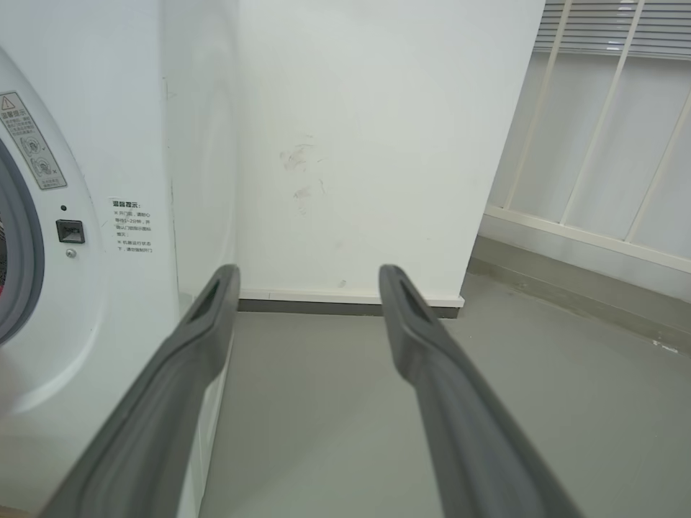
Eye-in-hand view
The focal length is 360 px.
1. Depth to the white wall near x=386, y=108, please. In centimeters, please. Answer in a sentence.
Measured from the camera, the white wall near x=386, y=108 is 88.8 cm away.
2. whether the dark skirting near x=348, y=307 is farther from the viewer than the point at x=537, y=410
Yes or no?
yes
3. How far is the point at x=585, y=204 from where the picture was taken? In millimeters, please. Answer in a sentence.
Looking through the camera, the point at x=585, y=204 is about 1502 mm away.
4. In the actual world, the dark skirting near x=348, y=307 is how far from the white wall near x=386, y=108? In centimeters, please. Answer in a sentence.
The vector from the dark skirting near x=348, y=307 to the white wall near x=386, y=108 has a length of 56.4 cm.
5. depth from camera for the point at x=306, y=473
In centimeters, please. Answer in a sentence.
The point at x=306, y=473 has a depth from the camera of 63.6 cm.
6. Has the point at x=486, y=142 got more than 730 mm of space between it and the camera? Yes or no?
yes
